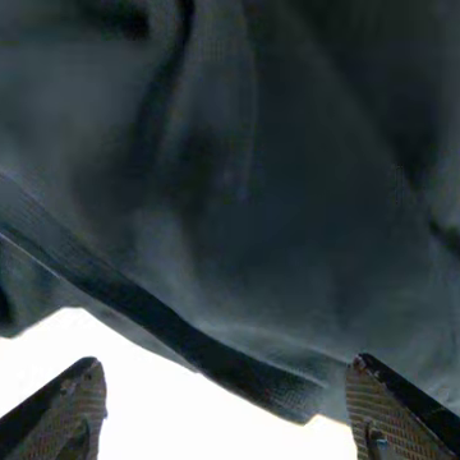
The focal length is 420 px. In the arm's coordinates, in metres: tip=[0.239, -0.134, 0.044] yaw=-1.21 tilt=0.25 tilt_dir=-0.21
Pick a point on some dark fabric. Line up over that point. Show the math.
Dark fabric: pixel (307, 180)
Where the gripper would land: (205, 301)
Error right in the picture ~ 0.033 m
Error up in the picture ~ 0.039 m
Picture right, in the arm's axes = (cos(yaw), sin(yaw)) = (cos(-1.21), sin(-1.21)) = (0.353, -0.936)
Picture up, in the arm's axes = (-sin(yaw), cos(yaw)) = (0.936, 0.353)
Move = error right * picture right + error up * picture up = 0.033 * (0.353, -0.936) + 0.039 * (0.936, 0.353) = (0.048, -0.017) m
New position = tip + move = (0.239, -0.134) + (0.048, -0.017) = (0.287, -0.151) m
Distance to move = sqrt(0.048**2 + (-0.017)**2) = 0.051 m
Lined up before the move (within 0.02 m)? 0.051 >= 0.02, so no
